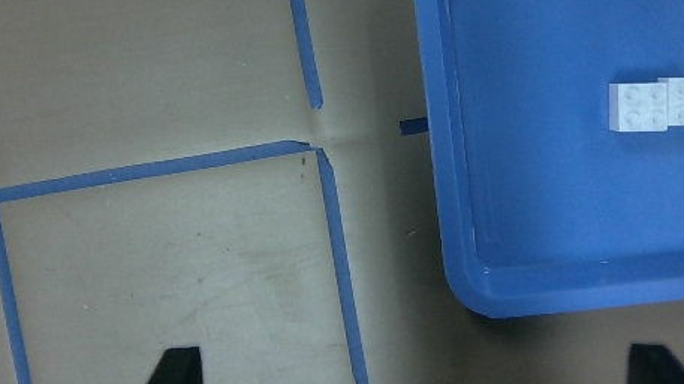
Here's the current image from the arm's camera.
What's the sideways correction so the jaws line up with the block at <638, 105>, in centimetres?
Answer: 16.6 cm right
